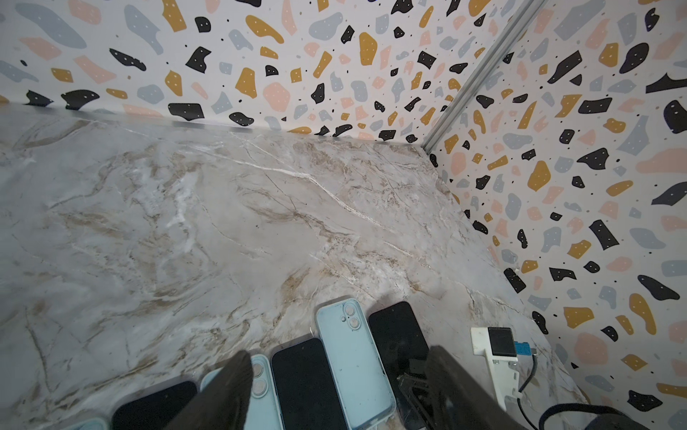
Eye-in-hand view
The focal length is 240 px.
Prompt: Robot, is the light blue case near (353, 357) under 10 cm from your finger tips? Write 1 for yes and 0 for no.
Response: 0

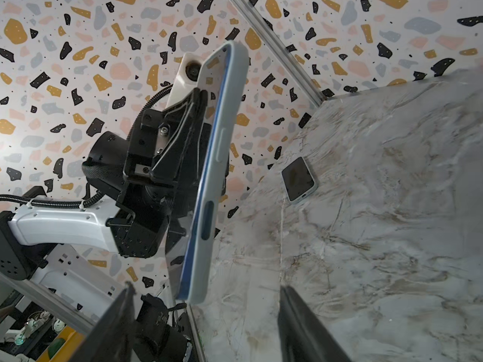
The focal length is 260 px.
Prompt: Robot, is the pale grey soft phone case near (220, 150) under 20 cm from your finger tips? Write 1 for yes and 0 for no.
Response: 1

